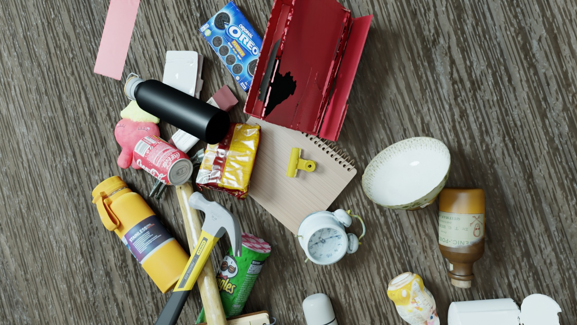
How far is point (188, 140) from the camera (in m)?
0.765
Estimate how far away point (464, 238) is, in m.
0.627
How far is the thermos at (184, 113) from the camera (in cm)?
73.2
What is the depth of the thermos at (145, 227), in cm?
76.7
